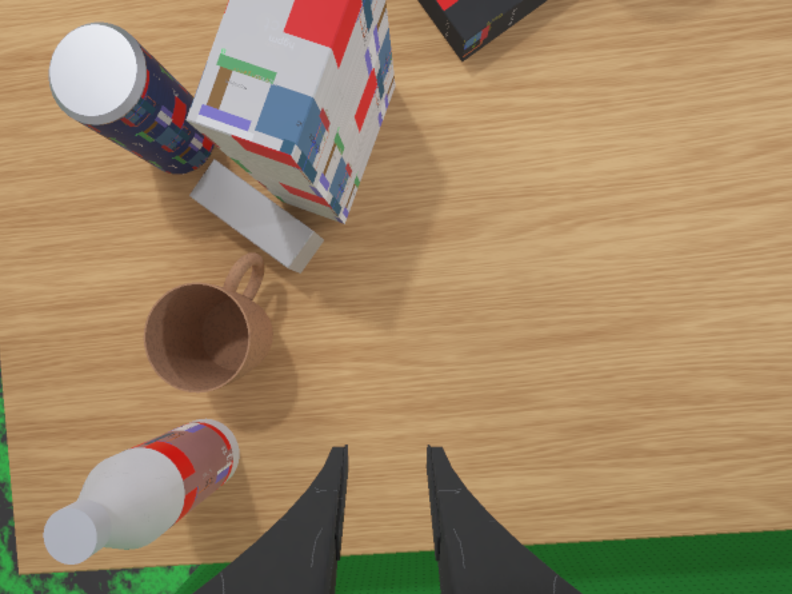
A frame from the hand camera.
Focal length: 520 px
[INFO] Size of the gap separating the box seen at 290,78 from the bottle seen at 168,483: 7.7 in
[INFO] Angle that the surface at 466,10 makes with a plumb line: 90 degrees
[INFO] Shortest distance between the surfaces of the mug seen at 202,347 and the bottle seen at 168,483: 1.5 in
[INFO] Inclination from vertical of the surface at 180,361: 5 degrees
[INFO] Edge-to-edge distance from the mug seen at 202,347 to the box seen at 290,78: 1.9 in
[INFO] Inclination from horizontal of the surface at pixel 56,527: 0 degrees
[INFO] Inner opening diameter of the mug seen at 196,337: 3.0 in
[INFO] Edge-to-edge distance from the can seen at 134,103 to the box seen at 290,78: 2.7 in
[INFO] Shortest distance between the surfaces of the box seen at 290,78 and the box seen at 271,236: 0.2 in
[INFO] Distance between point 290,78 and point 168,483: 9.8 in
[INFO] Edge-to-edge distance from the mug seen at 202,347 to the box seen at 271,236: 0.2 in
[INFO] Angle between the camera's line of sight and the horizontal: 86 degrees
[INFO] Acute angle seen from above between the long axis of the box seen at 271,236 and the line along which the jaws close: 36 degrees
